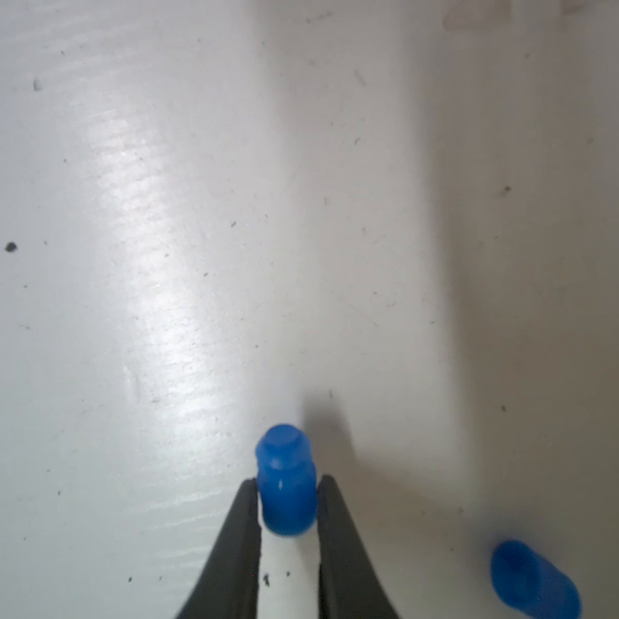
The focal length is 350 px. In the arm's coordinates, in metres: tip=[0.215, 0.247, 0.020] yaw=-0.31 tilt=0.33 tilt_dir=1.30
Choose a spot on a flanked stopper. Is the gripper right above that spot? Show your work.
Flanked stopper: pixel (284, 455)
Going straight down, the gripper lands at: (281, 500)
Gap right in the picture ≈ 0.000 m
Gap up in the picture ≈ 0.016 m
Picture right, in the arm's axes = (cos(yaw), sin(yaw)) = (cos(-0.31), sin(-0.31)) = (0.952, -0.305)
Picture up, in the arm's axes = (-sin(yaw), cos(yaw)) = (0.305, 0.952)
Move = gap right * picture right + gap up * picture up = 0.000 * (0.952, -0.305) + 0.016 * (0.305, 0.952) = (0.005, 0.015) m
Goal = tip + move = (0.215, 0.247) + (0.005, 0.015) = (0.220, 0.262) m
Length of the move = sqrt(0.005^2 + 0.015^2) = 0.016 m
Lined up (within 0.02 m)? 0.016 < 0.02, so yes
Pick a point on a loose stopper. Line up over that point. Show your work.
Loose stopper: pixel (535, 581)
Going straight down, the gripper lands at: (281, 500)
Gap right in the picture ≈ 0.070 m
Gap up in the picture ≈ -0.021 m
Picture right, in the arm's axes = (cos(yaw), sin(yaw)) = (cos(-0.31), sin(-0.31)) = (0.952, -0.305)
Picture up, in the arm's axes = (-sin(yaw), cos(yaw)) = (0.305, 0.952)
Move = gap right * picture right + gap up * picture up = 0.070 * (0.952, -0.305) + (-0.021) * (0.305, 0.952) = (0.060, -0.041) m
Goal = tip + move = (0.215, 0.247) + (0.060, -0.041) = (0.275, 0.206) m
Length of the move = sqrt(0.060^2 + (-0.041)^2) = 0.073 m
Lined up already (within 0.02 m)? 0.073 >= 0.02, so no
